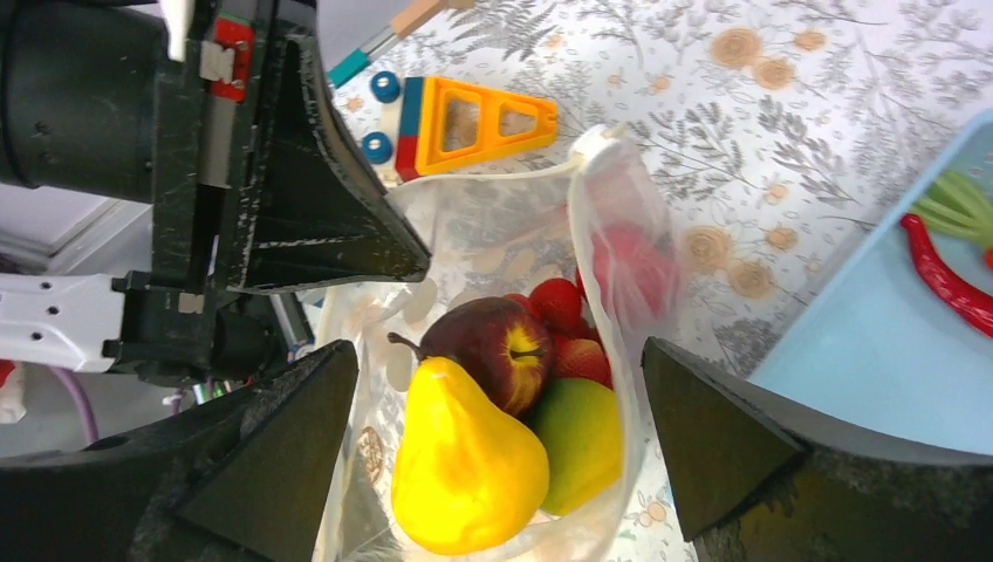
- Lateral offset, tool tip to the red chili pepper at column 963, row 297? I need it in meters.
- 0.291 meters right
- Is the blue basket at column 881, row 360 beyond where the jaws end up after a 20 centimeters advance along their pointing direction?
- nope
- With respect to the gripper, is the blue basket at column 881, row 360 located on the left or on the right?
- right
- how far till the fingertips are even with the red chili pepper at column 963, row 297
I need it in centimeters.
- 11.5 centimeters
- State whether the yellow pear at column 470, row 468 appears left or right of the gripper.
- left
